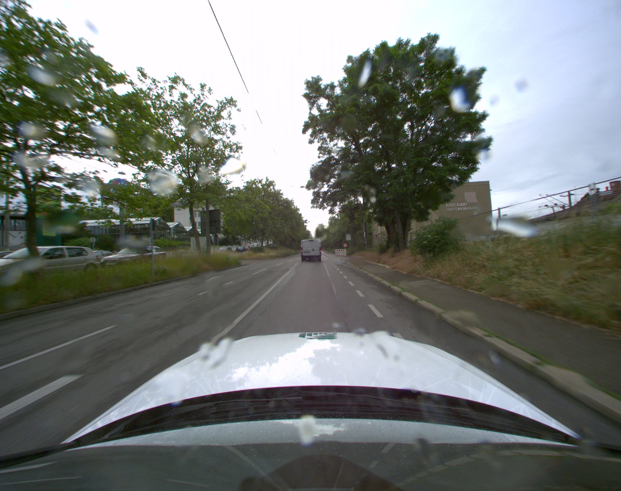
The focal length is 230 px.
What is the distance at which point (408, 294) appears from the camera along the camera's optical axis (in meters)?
6.64

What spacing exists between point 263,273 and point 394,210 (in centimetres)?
962

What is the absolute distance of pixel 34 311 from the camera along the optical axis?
6376mm

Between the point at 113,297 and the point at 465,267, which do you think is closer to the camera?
the point at 465,267

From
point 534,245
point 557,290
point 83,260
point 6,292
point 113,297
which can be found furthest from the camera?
point 83,260

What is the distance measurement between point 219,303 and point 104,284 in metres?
5.53

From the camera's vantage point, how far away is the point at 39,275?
7.52m

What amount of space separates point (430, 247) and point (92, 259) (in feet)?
50.8

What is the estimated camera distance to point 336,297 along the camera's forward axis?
22.1 feet

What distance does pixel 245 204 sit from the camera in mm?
18831

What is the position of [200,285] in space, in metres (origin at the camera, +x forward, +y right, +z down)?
(10.34, -5.09, 1.80)

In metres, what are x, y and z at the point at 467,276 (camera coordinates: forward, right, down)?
(7.37, 4.83, 1.00)

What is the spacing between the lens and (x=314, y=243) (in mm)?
22593

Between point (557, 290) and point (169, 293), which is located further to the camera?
point (169, 293)

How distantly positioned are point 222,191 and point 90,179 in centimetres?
796

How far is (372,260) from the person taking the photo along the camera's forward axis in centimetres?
1891

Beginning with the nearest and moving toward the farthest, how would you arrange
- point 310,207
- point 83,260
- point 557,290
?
point 557,290
point 83,260
point 310,207

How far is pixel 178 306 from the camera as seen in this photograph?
642cm

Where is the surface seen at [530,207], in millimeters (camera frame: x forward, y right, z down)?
(9002, 8351, -1410)

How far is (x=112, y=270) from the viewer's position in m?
10.7

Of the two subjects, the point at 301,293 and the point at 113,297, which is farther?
the point at 113,297

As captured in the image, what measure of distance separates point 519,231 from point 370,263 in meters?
11.6

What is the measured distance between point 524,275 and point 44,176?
14680 mm
